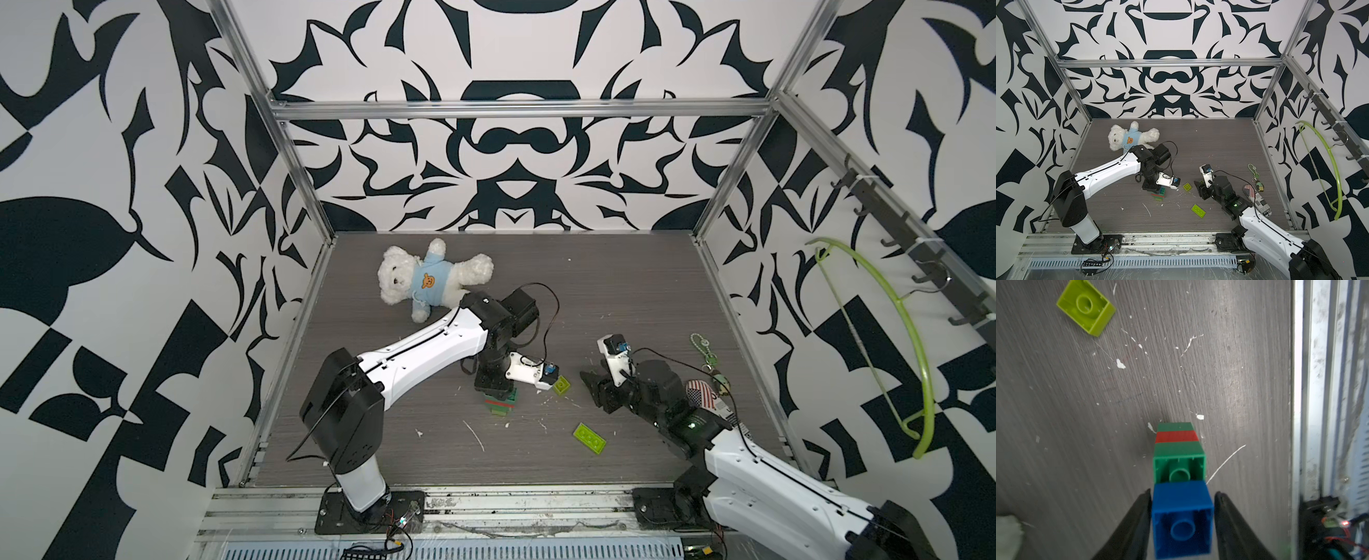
TCP correction for the metal rail at 1315,401: Right: 173 millimeters; up: 13 millimeters
tool tip to the metal rail at 1315,401 along axis: 123 millimeters
